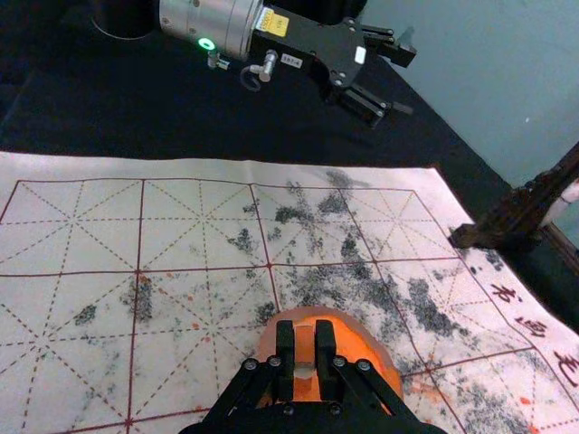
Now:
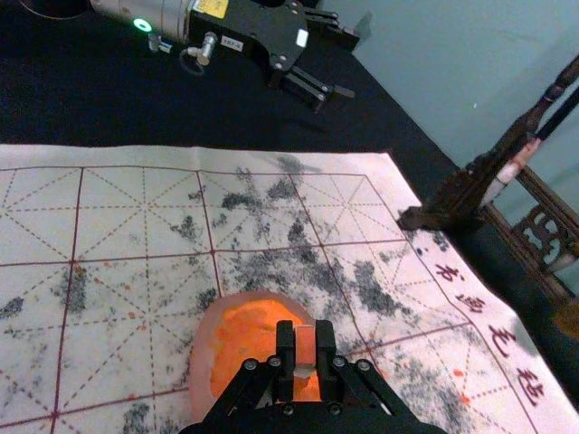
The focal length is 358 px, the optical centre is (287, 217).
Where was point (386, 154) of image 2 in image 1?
[434, 169]
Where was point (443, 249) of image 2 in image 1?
[498, 268]
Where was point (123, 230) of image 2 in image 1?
[183, 241]
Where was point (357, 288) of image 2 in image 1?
[413, 307]
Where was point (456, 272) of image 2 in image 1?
[513, 293]
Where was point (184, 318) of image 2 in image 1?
[244, 331]
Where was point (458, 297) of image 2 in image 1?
[517, 320]
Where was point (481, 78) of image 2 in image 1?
[535, 92]
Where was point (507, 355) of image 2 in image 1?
[576, 385]
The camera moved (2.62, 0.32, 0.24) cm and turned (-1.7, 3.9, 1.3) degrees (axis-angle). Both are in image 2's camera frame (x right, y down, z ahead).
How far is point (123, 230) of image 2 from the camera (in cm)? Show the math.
Same point in image 1: (183, 241)
Lens distortion: small
Corrected for the turn = (183, 241) rotated by (1.7, -3.9, -1.3) degrees = (157, 233)
Disparity in x = 157 - 123 = 34 px
Pixels from centre = 157 - 287 = -130 px
Depth = (focal length * move right - pixels from centre * move ahead) / disparity = (358 * 2.62 - (-130) * 0.24) / 34 = (937.96 - (-31.2)) / 34 = 969.16 / 34 = 28.5 cm
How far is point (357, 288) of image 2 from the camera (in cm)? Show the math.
Same point in image 1: (413, 307)
Lens distortion: small
Corrected for the turn = (413, 307) rotated by (1.7, -3.9, -1.3) degrees = (387, 291)
Disparity in x = 387 - 357 = 30 px
Pixels from centre = 387 - 287 = 100 px
Depth = (focal length * move right - pixels from centre * move ahead) / disparity = (358 * 2.62 - 100 * 0.24) / 30 = (937.96 - 24) / 30 = 913.96 / 30 = 30.5 cm
